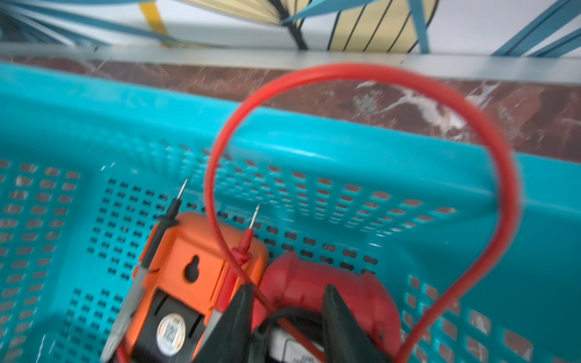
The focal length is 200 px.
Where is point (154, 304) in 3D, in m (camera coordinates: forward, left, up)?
(0.135, 0.087, -0.077)

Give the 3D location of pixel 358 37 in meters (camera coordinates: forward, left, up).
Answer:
(0.183, -0.065, 0.118)

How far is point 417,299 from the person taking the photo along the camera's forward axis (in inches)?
4.95

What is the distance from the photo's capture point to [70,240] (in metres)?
0.193

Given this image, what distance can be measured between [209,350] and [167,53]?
27.1 cm

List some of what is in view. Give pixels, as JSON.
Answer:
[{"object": "red multimeter", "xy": [314, 277]}]

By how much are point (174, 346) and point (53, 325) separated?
15.9 centimetres

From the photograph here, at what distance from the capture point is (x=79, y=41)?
0.851 ft

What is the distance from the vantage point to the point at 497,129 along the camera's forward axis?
5.88 inches

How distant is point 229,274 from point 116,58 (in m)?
0.264

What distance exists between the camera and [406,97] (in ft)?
0.540

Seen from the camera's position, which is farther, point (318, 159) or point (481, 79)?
point (481, 79)

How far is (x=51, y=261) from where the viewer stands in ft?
0.602

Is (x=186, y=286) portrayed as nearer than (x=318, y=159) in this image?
No

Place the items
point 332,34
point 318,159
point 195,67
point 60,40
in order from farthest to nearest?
point 60,40 → point 195,67 → point 332,34 → point 318,159

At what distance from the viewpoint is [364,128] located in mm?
61

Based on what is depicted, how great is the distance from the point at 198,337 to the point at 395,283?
0.440 ft

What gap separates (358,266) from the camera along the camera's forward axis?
15.1cm
